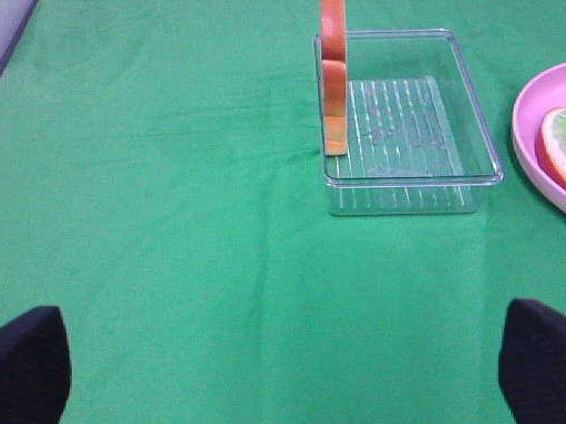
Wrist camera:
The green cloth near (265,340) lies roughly 27 centimetres from the fingertips.
